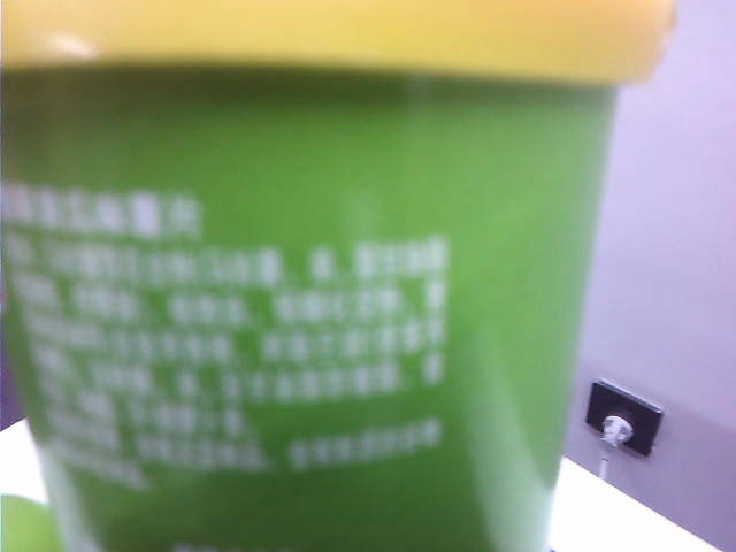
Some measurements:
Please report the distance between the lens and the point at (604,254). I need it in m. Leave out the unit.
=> 0.612
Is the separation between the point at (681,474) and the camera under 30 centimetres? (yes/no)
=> No.
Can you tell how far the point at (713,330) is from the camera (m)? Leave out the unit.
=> 0.559
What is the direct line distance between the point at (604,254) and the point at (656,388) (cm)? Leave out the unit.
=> 17.6
